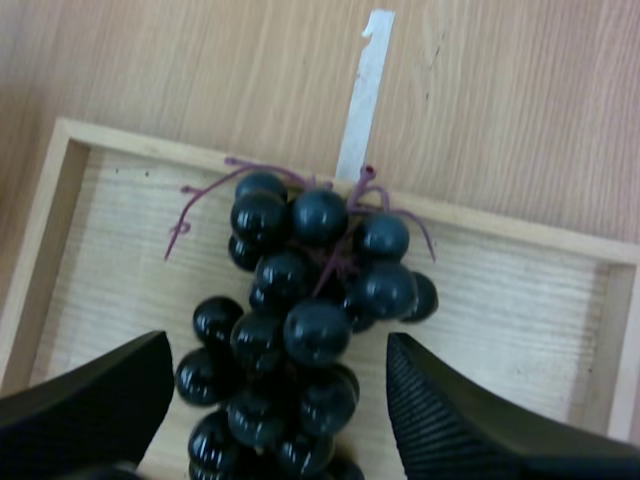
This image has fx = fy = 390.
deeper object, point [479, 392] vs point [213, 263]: Point [213, 263].
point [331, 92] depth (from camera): 19.0 cm.
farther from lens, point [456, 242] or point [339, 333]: Point [456, 242].
